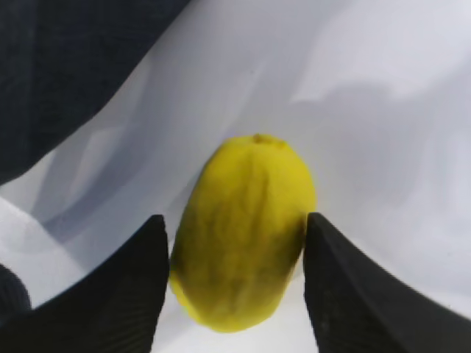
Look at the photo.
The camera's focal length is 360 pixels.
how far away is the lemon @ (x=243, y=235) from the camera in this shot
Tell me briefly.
The lemon @ (x=243, y=235) has a depth from the camera of 0.11 m.
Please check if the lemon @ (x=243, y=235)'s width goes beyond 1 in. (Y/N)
Y.
